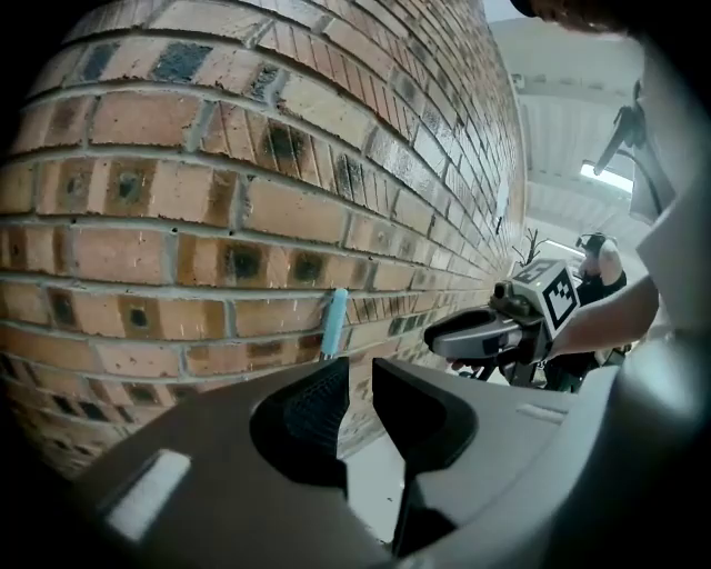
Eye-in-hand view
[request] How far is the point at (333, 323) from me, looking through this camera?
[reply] about 23.0 cm
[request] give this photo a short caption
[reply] gripper facing a brick wall
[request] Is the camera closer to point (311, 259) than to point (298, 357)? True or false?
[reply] true
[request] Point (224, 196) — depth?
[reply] about 11.5 cm
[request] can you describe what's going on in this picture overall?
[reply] a gripper with black fingers is pointed along a brick wall, with a light blue stick-like object near its tips. on the right there's another handheld device with black and white markers on it, and a person in dark clothes stands in the background under a bright ceiling light.
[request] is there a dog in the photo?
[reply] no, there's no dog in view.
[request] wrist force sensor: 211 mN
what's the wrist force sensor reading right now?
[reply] the wrist force sensor reads 211 mN.
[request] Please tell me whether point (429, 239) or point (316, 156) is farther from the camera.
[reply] point (429, 239)
